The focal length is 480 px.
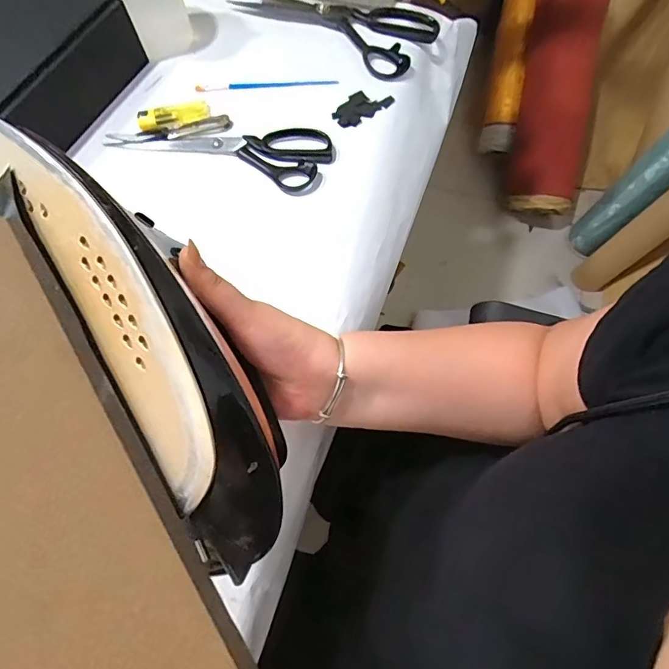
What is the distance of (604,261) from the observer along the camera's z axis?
126.5 centimetres

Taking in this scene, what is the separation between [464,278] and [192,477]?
1177 millimetres

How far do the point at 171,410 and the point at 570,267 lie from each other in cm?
134.8

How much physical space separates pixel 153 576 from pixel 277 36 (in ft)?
1.92

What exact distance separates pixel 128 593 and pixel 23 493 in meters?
0.06

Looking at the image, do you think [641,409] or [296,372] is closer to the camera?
[641,409]

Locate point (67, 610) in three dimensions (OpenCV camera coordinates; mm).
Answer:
(-100, 104, 181)

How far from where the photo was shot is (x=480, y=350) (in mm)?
397

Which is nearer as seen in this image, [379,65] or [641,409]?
[641,409]

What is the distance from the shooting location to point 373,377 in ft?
1.17

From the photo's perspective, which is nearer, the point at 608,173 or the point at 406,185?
the point at 406,185

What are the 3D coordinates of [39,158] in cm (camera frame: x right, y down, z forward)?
(-13.8, -8.2, 22.5)

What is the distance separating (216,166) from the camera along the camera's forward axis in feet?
1.69

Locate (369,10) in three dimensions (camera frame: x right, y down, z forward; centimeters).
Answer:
(4.3, -40.0, 59.2)

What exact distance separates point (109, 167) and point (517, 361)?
462 mm

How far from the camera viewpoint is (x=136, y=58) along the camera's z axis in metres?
0.56

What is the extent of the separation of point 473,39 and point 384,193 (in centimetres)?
33.2

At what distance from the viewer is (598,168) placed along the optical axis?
1405 millimetres

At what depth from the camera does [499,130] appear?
1.31m

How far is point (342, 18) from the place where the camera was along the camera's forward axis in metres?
0.58

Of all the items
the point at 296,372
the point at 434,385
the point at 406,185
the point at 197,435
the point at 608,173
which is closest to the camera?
the point at 197,435

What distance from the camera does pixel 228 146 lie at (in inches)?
20.38

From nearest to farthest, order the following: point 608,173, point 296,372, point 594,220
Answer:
1. point 296,372
2. point 594,220
3. point 608,173
